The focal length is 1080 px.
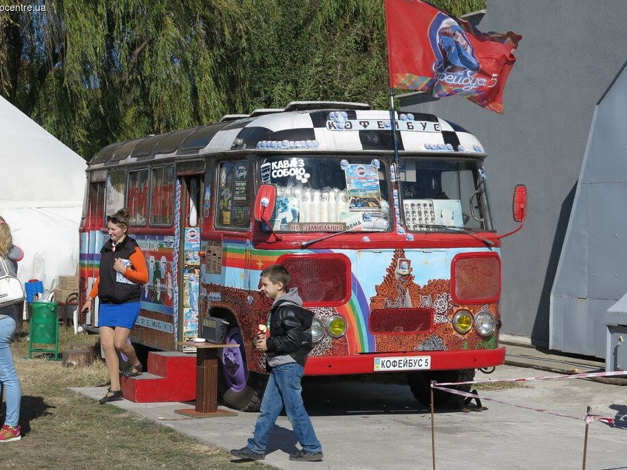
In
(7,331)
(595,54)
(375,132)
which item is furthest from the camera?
(595,54)

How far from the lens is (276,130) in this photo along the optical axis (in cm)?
1036

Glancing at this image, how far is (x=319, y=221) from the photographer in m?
10.1

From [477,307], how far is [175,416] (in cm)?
313

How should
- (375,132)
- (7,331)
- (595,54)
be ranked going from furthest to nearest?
(595,54) > (375,132) > (7,331)

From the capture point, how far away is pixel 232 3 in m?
24.2

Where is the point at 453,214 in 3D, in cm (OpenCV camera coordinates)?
(138, -20, 1067)

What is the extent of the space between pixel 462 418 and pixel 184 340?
3280mm

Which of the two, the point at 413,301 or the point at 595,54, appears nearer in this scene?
the point at 413,301

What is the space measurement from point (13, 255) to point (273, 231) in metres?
2.35

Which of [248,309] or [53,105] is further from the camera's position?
[53,105]

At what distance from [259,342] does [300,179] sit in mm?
2439

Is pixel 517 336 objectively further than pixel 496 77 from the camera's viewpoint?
Yes

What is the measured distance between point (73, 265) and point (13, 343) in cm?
380

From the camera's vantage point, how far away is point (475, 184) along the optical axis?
10878 mm

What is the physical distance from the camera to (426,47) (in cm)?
1169

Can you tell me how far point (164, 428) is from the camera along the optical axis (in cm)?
959

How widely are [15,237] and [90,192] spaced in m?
5.42

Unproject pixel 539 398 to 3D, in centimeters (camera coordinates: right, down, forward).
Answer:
(258, 187, 1230)

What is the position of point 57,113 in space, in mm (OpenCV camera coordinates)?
(-5592, -2646, 23463)

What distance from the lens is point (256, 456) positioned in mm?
8177

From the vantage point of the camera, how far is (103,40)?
23236 mm

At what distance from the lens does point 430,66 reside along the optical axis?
11681 millimetres
